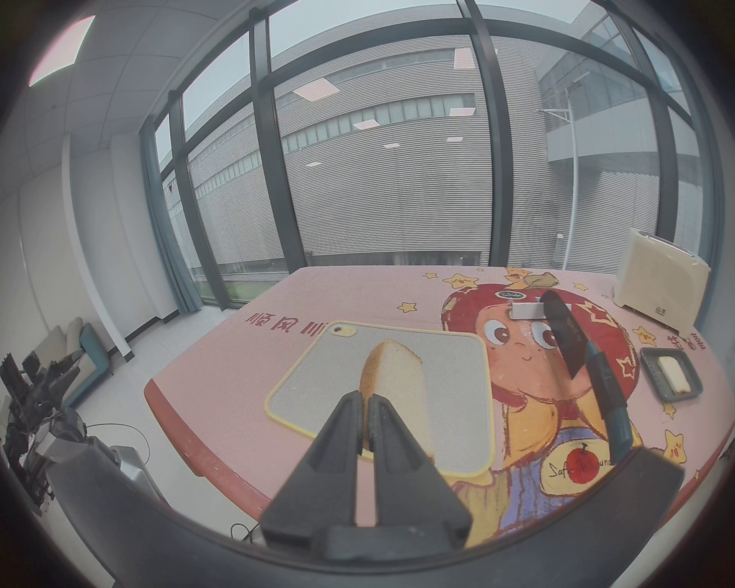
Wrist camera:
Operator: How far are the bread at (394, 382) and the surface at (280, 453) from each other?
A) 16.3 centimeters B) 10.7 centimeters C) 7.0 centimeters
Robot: A
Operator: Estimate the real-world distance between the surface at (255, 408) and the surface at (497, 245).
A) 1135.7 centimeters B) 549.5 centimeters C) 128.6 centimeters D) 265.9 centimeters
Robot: C
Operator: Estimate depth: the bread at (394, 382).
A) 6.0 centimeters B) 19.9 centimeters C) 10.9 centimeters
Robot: C
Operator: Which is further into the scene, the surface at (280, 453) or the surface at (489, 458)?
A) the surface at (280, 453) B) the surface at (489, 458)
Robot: A
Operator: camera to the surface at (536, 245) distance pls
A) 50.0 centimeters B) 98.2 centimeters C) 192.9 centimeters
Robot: B
